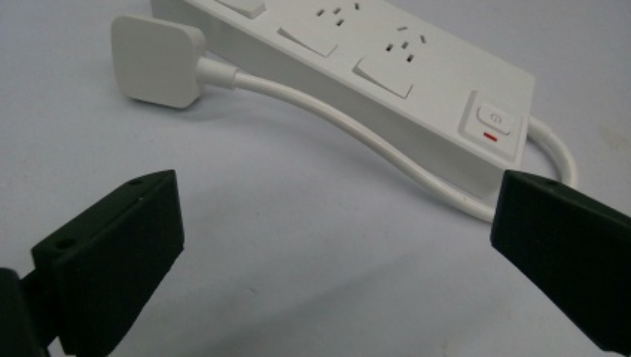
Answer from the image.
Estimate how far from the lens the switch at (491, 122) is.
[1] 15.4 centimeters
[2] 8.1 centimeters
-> 1
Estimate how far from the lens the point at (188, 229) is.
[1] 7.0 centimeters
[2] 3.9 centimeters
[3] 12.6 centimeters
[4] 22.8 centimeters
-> 3
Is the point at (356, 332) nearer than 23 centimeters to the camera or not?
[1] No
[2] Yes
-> 2
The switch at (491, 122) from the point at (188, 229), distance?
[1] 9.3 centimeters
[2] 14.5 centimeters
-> 2
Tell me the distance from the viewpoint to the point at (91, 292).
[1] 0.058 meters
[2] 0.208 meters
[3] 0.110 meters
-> 1
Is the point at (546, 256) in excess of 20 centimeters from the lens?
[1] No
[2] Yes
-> 1
